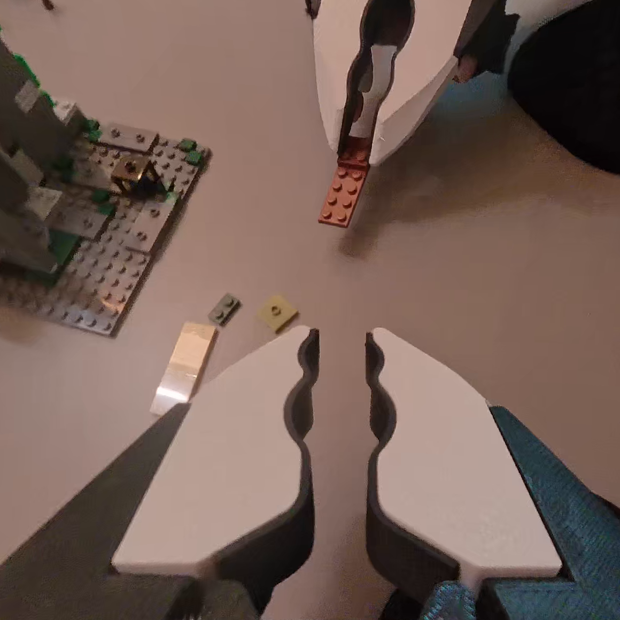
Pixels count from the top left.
Q: The spot at (136, 396) or the spot at (130, 563): which one is nearer the camera?
A: the spot at (130, 563)
Q: Need depth of the spot at (327, 39) from the camera. Use cm. Round it.
A: 21 centimeters
Q: Is the spot at (342, 61) set back farther from the camera than the spot at (545, 30)?
A: no
Q: What is the direct line distance between the spot at (342, 61) and the spot at (545, 30)? Use cm. Round it.
A: 16 centimeters
Q: What's the distance between the spot at (130, 563) and the spot at (136, 396)? Use cm. Round it.
A: 16 centimeters
